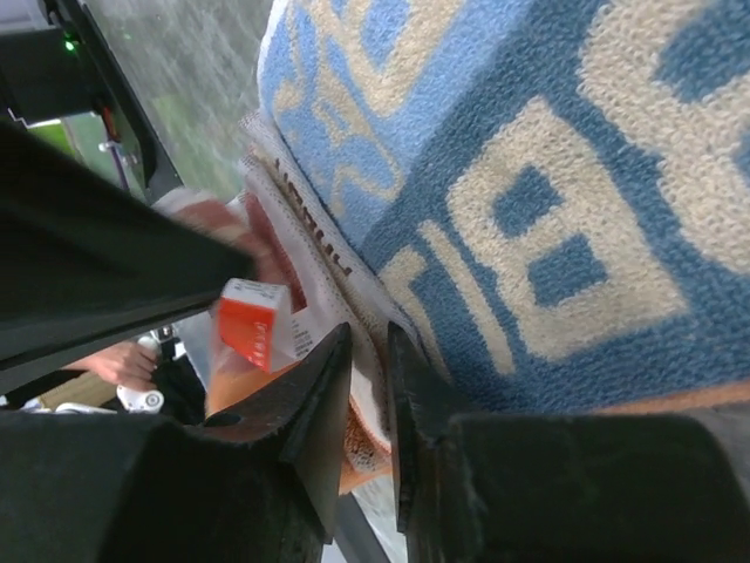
left or right for the patterned towel seen at column 530, row 163
A: right
B: left
Answer: A
